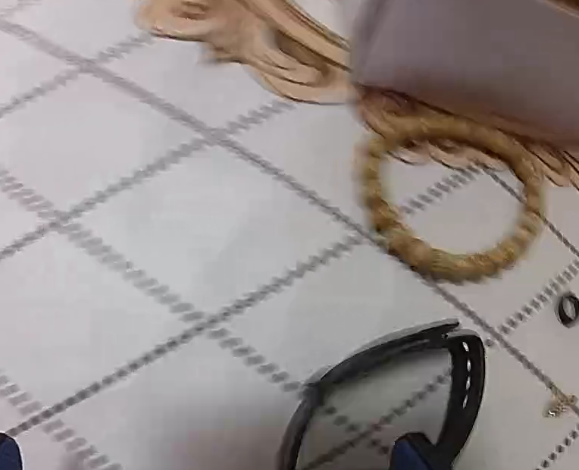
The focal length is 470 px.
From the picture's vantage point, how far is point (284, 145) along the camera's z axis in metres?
0.18

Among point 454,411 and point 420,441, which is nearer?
point 420,441

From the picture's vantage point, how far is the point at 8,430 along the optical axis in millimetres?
133

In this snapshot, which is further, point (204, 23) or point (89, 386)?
point (204, 23)

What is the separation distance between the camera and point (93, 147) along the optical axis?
6.67 inches

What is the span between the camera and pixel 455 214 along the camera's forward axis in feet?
0.61

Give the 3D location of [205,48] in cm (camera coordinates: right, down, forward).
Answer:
(-3.3, -8.2, 19.1)

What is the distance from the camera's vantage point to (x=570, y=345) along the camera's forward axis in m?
0.18

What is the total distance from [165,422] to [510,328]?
14.0 cm

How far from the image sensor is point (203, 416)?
147mm

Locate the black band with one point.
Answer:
(389, 416)

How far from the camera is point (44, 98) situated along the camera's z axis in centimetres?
17.3

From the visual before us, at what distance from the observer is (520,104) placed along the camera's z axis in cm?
19.9

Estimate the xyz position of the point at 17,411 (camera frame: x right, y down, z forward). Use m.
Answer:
(-0.095, 0.061, 0.136)

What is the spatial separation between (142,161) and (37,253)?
5.3cm

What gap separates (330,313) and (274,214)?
0.135ft

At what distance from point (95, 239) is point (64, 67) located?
0.08 m
